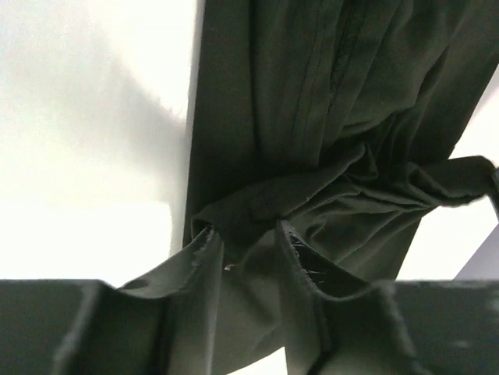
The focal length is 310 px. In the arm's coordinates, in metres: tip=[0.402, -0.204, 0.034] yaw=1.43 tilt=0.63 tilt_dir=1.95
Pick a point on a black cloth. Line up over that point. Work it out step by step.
Black cloth: at (335, 105)
Where the gripper would land: (248, 226)
Error right in the picture ≈ 0.052 m
Error up in the picture ≈ 0.049 m
Picture right, in the arm's axes = (cos(yaw), sin(yaw)) = (cos(1.43), sin(1.43)) = (0.140, 0.990)
Picture up, in the arm's axes = (-sin(yaw), cos(yaw)) = (-0.990, 0.140)
Move = error right * picture right + error up * picture up = 0.052 * (0.140, 0.990) + 0.049 * (-0.990, 0.140) = (-0.041, 0.058) m
Goal = tip + move = (0.402, -0.204) + (-0.041, 0.058) = (0.361, -0.146) m
Length of the move = sqrt((-0.041)^2 + 0.058^2) = 0.071 m
Lined up before moving (within 0.02 m)? 0.071 >= 0.02, so no
